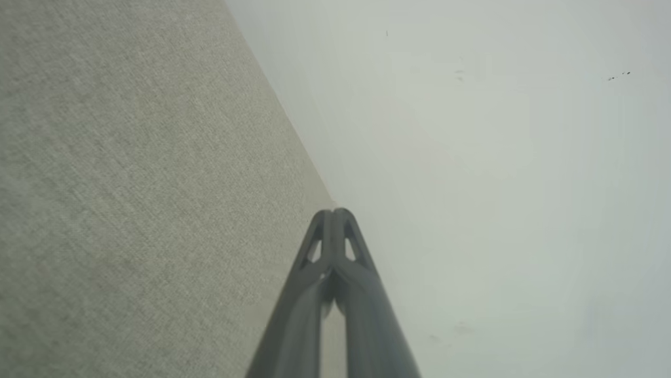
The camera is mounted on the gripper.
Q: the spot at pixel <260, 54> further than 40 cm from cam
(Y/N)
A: Y
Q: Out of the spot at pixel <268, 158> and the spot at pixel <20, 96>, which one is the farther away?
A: spot at pixel <268, 158>
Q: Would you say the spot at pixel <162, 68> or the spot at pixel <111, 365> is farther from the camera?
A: spot at pixel <162, 68>
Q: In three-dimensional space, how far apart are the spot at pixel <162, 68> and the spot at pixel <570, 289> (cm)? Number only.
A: 98.7
